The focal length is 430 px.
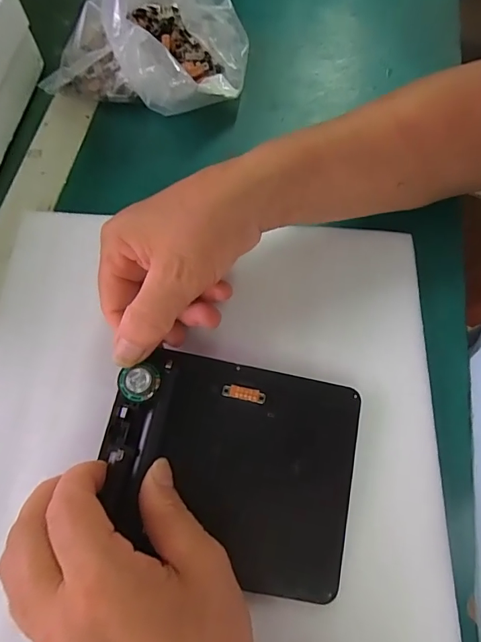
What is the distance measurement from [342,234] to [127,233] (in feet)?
0.498

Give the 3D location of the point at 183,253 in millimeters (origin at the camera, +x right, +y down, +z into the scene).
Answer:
(-27, -33, 212)

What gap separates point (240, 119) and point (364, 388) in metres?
0.246

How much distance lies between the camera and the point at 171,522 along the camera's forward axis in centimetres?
19.6

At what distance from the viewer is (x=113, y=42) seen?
30.4 cm

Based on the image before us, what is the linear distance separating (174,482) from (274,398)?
0.225ft

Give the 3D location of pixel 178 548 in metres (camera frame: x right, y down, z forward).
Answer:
(-0.026, 0.097, 0.185)

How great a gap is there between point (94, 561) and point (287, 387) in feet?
0.417

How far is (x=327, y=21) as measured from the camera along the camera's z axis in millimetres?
411

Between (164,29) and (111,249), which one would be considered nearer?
(111,249)

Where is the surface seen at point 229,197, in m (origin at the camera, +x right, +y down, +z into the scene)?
(-0.005, -0.060, 0.214)

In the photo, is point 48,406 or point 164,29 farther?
point 164,29

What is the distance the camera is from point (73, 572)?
162 mm

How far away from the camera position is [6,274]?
0.301 meters

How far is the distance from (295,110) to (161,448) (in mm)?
291

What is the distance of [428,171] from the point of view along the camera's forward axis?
256 mm

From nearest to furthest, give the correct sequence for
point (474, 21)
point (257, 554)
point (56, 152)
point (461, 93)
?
point (257, 554)
point (461, 93)
point (56, 152)
point (474, 21)

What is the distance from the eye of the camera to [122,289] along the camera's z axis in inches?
9.46

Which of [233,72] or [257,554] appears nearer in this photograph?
[257,554]

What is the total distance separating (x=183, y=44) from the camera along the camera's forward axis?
1.217 ft

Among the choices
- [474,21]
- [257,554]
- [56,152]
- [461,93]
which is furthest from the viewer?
[474,21]

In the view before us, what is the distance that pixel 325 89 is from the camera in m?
0.374

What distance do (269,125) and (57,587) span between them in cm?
34.1
